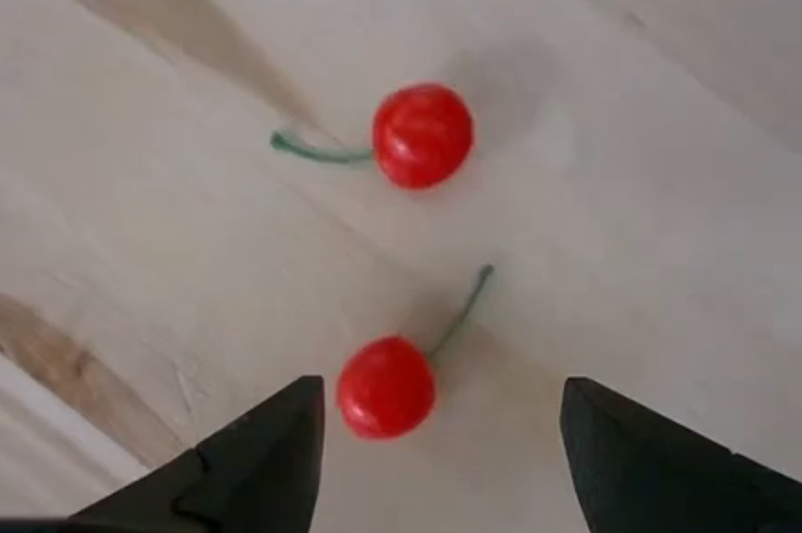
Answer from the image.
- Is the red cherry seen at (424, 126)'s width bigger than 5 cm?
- no
